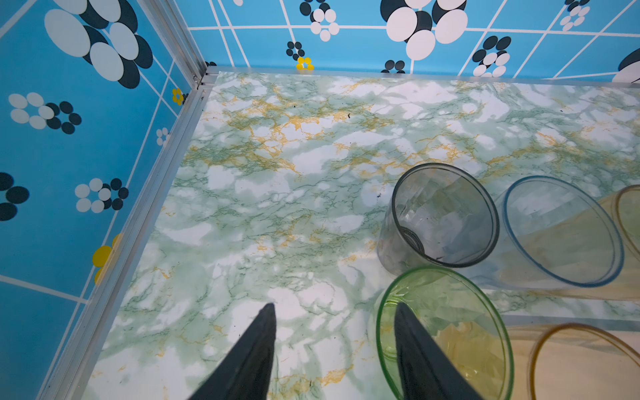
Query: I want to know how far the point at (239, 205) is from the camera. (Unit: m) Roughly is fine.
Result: About 0.34 metres.
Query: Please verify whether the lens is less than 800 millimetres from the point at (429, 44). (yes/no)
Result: Yes
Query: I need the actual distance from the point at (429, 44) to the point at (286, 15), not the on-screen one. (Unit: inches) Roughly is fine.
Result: Approximately 11 inches.
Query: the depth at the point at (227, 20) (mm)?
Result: Somewhere near 428 millimetres.
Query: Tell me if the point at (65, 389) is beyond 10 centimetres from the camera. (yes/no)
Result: Yes
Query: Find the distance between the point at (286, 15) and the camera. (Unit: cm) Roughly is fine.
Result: 42 centimetres from the camera.
